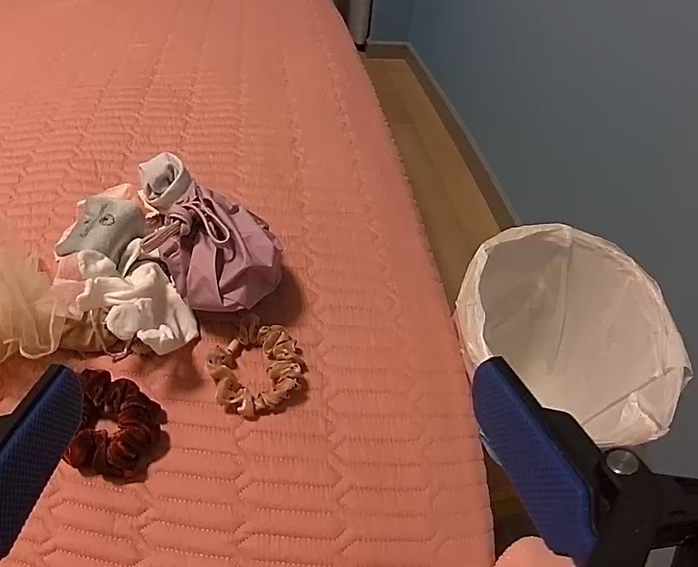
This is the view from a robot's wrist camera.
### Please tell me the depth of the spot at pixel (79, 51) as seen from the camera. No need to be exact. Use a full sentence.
Seen from the camera, the spot at pixel (79, 51) lies at a depth of 63 cm.

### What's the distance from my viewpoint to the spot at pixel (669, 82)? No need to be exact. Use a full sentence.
The distance between the lens and the spot at pixel (669, 82) is 58 cm.

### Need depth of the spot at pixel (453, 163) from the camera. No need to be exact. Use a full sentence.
The estimated depth of the spot at pixel (453, 163) from the camera is 136 cm.

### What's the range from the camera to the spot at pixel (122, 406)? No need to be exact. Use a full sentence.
The spot at pixel (122, 406) lies at roughly 28 cm from the camera.

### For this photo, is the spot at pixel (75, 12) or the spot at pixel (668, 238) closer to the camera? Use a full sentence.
Of the spot at pixel (75, 12) and the spot at pixel (668, 238), nearest the camera position is the spot at pixel (668, 238).

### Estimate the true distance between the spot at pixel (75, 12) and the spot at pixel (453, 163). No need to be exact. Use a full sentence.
The segment joining the spot at pixel (75, 12) and the spot at pixel (453, 163) has a length of 109 cm.

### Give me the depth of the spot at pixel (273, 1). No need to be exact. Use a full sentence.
The camera depth at the spot at pixel (273, 1) is 82 cm.

